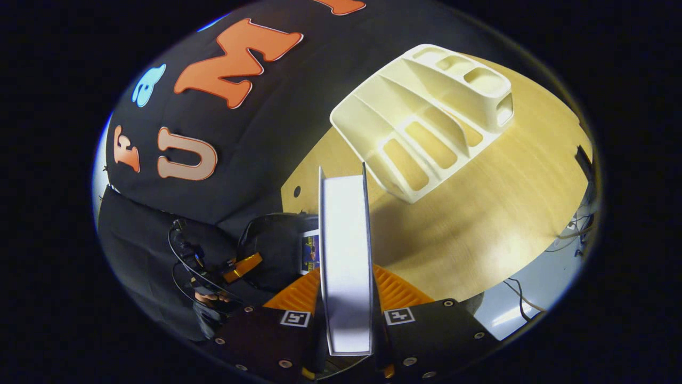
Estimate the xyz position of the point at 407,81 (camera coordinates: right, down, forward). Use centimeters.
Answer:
(15.5, -30.5, 29.5)

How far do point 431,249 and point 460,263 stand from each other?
0.07 metres

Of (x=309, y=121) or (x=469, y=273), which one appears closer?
(x=469, y=273)

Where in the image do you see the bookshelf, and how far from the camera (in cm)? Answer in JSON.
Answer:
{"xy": [426, 118], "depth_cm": 35.0}

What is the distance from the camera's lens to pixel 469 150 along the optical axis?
10.70 inches

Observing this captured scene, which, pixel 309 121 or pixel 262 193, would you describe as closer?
pixel 309 121

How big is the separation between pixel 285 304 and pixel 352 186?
110 mm

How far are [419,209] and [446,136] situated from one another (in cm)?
20.1

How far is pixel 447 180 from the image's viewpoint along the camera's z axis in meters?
0.31

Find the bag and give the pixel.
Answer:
(272, 250)

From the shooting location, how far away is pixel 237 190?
2.482 ft

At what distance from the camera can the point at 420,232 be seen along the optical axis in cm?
32.7

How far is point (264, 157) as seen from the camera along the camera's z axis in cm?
66.5

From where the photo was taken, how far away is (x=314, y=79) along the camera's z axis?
1.438ft

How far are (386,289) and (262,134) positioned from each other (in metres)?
0.66

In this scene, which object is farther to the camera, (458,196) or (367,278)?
(458,196)

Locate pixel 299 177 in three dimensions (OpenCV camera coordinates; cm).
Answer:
(-19.5, -9.7, 76.6)

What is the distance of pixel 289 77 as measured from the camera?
40.0cm

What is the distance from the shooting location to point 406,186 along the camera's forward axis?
1.240 feet
